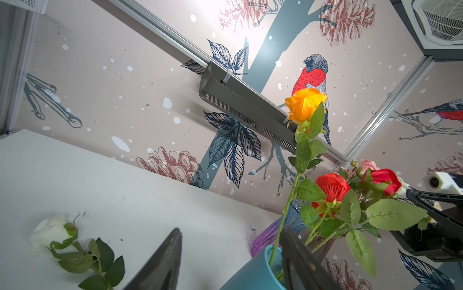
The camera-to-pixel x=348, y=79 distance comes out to 687 millimeters.
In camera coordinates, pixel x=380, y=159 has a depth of 720 millimeters.
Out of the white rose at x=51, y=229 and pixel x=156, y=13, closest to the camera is the white rose at x=51, y=229.
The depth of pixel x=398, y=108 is 739 millimeters.
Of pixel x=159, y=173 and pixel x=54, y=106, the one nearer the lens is pixel x=54, y=106.
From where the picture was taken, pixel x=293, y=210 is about 471 millimeters away.
